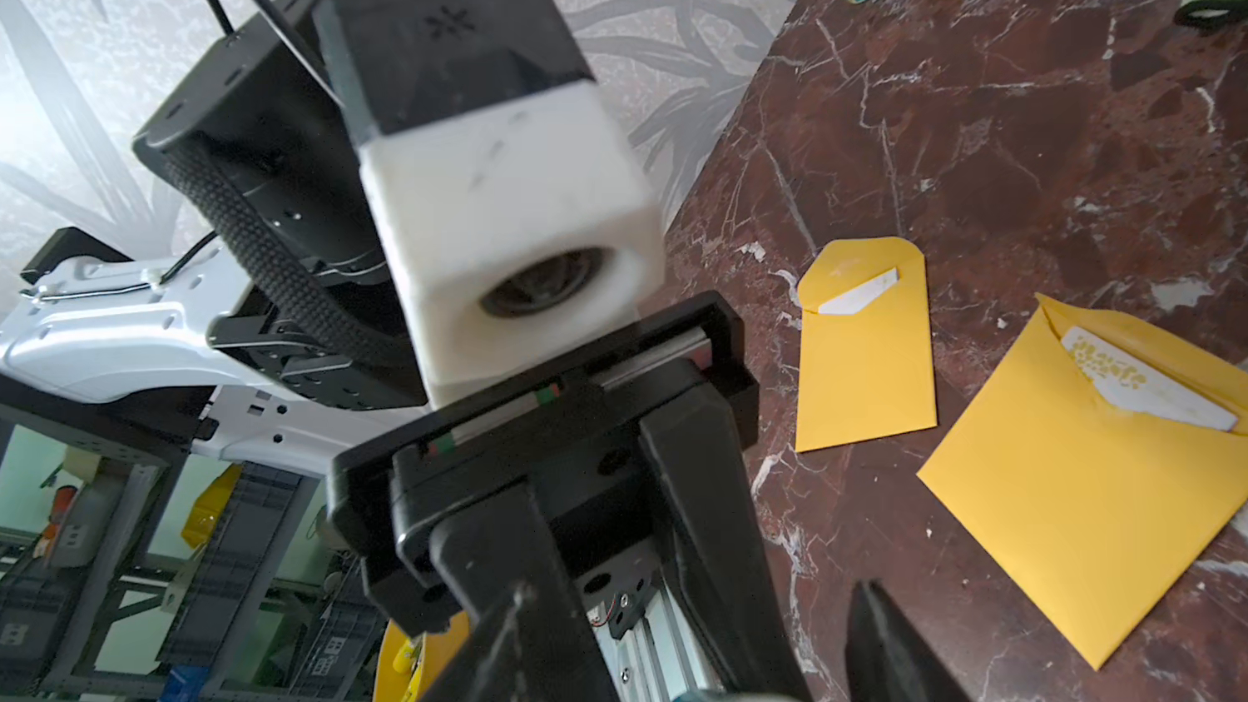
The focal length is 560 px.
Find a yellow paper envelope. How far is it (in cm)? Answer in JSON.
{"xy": [1092, 494], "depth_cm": 24.7}
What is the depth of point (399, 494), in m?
0.11
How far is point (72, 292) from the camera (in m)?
0.27
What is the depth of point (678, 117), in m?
0.77
